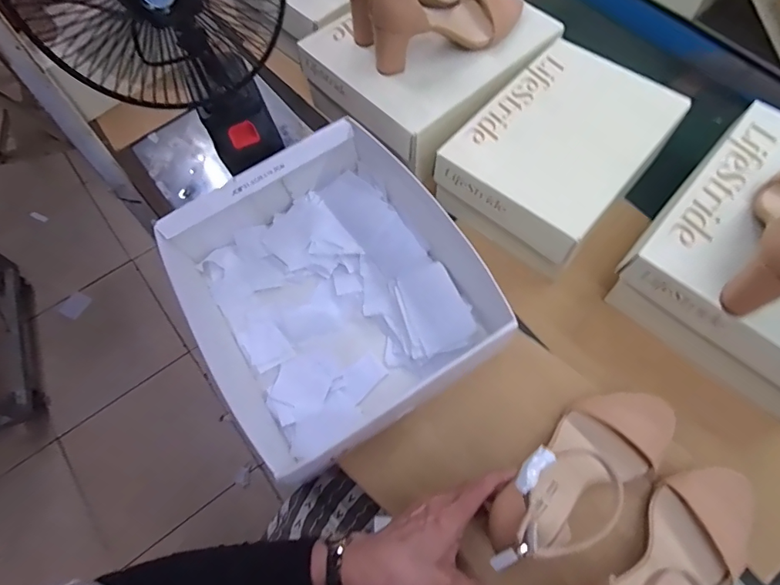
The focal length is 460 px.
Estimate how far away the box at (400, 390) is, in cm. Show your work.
Edge pixels: (244, 171), (403, 416)
Real span: about 33.2 cm
Span in pixels = sqrt((403 - 244)^2 + (416 - 171)^2) = 292 px
Distance from the camera = focal length * real span / span in pixels = 460 * 33.2 / 292 = 52.3 cm
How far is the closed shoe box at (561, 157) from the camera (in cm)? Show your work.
Edge pixels: (623, 67), (483, 235)
Real span: about 30.2 cm
Span in pixels = sqrt((623 - 483)^2 + (235 - 67)^2) = 219 px
Distance from the camera = focal length * real span / span in pixels = 460 * 30.2 / 219 = 63.4 cm
